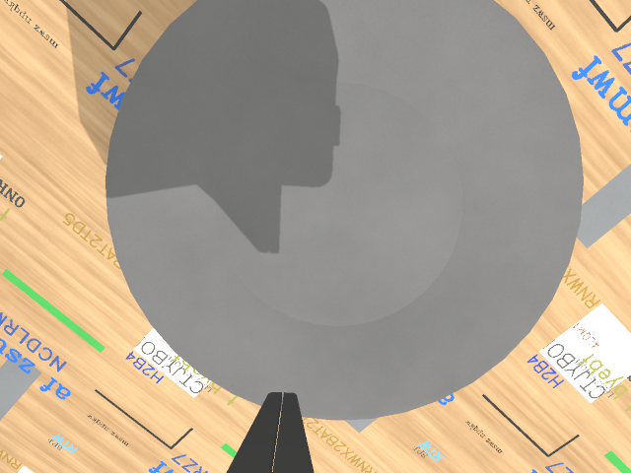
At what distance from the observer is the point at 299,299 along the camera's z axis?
0.20 metres

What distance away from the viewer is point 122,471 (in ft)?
0.80

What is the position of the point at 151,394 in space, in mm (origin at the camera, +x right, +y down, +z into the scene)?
(-98, 94, 228)

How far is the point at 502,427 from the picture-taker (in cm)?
22.2

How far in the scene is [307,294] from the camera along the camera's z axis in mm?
202

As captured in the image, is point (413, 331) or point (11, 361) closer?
point (413, 331)

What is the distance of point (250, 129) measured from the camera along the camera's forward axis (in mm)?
182

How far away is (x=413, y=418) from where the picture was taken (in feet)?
0.73

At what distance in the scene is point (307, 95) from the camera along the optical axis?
0.580 ft

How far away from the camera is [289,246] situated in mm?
196

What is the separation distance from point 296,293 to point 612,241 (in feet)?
0.53

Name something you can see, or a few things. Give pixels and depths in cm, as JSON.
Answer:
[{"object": "plate", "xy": [344, 196], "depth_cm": 18.8}]

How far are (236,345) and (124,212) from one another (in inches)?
3.41

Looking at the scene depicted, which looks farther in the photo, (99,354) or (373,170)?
(99,354)

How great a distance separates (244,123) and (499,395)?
0.665 ft

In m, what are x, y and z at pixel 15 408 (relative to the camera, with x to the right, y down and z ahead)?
(-0.185, 0.106, 0.235)

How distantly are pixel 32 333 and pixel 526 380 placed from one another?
28.4cm
